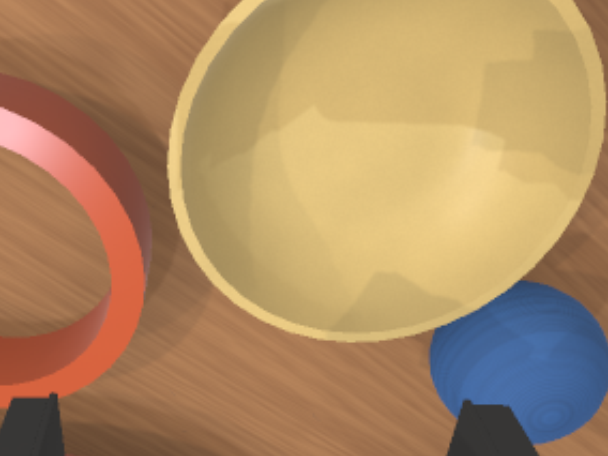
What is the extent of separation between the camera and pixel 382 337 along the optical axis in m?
0.175

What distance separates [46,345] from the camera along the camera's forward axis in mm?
186

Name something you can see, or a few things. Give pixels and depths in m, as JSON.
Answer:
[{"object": "ball", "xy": [525, 360], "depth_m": 0.167}, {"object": "bowl", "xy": [386, 133], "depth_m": 0.174}]

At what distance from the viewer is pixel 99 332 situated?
16.7 centimetres

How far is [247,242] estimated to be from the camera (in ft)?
0.567

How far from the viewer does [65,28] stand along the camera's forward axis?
0.155 metres
